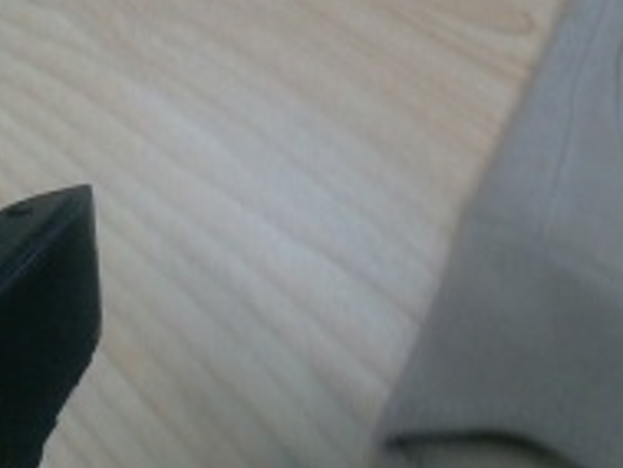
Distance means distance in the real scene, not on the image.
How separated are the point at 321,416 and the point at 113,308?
52mm

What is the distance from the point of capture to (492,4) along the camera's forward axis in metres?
0.211

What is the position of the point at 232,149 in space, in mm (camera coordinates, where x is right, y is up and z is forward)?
(-20, 22, 183)

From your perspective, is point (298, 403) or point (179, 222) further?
point (179, 222)

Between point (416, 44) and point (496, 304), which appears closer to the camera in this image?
point (496, 304)

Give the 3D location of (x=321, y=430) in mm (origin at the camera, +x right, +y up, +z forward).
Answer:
(2, -40, 148)

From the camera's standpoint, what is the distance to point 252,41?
0.202 metres

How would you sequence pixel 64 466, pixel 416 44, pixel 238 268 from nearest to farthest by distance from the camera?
pixel 64 466, pixel 238 268, pixel 416 44

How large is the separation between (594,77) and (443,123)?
0.041 m

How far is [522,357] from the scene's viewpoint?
0.512 ft

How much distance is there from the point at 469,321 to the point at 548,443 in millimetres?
31

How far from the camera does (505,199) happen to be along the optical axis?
0.176m

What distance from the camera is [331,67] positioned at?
197 millimetres

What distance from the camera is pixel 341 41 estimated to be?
20.3cm

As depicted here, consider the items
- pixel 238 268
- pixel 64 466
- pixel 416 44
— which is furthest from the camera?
pixel 416 44

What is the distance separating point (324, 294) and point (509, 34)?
0.099m

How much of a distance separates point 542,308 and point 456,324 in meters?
0.020

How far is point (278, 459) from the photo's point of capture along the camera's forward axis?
0.145m

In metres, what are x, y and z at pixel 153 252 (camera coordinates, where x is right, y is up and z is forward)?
(-0.037, -0.004, 0.167)

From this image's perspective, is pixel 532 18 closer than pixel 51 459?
No

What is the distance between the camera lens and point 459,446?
0.146 m

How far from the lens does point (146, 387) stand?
15.2 centimetres

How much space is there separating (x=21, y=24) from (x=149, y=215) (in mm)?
78
